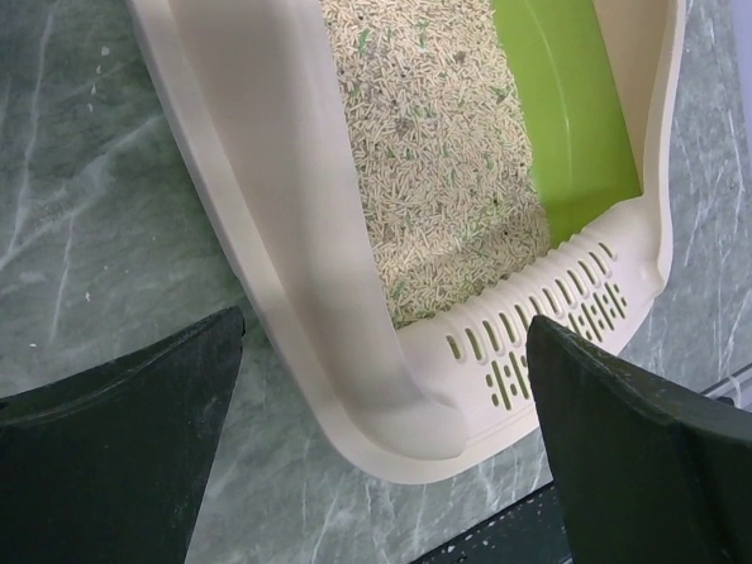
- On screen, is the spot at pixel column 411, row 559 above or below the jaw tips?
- Below.
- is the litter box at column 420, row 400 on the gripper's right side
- Yes.
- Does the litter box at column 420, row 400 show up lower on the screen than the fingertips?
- Yes.
